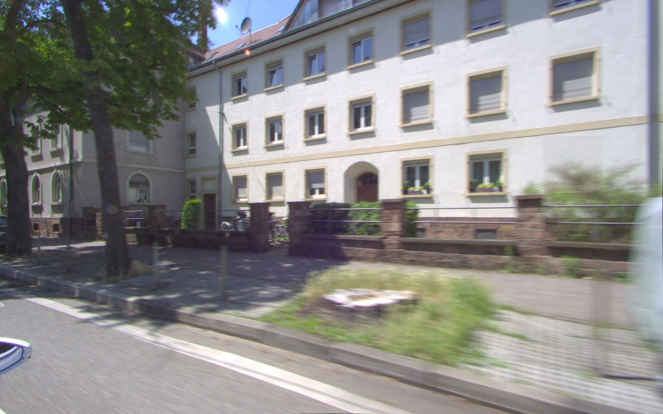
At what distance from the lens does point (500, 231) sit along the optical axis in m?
12.7

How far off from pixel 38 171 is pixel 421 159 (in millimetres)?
23084

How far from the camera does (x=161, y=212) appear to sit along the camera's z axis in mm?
14517

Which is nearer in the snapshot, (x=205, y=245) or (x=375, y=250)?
(x=375, y=250)

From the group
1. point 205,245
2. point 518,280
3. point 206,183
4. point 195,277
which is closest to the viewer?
point 518,280

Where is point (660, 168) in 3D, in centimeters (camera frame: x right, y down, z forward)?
(1004, -133, 1037)

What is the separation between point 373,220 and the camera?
953 centimetres

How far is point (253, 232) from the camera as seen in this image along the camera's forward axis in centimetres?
1128

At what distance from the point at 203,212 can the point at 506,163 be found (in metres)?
11.5

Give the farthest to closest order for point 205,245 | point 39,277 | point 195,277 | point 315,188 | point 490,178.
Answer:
point 315,188, point 490,178, point 205,245, point 39,277, point 195,277

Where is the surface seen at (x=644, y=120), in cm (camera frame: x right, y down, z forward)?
(972, -278, 1055)

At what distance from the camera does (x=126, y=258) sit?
766 centimetres

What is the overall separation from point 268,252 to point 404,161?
7.40m

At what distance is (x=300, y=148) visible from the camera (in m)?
17.7

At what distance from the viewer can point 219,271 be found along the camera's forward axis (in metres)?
7.82

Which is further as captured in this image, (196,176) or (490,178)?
(196,176)

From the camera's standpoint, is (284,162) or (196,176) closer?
(284,162)

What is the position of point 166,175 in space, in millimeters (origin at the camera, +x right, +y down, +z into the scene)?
(-10618, -2357, 21783)

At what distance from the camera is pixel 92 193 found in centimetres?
1827

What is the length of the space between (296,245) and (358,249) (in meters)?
2.14

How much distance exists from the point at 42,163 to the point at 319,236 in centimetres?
2087

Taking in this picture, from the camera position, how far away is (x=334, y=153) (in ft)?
54.6

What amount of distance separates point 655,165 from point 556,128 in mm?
2912
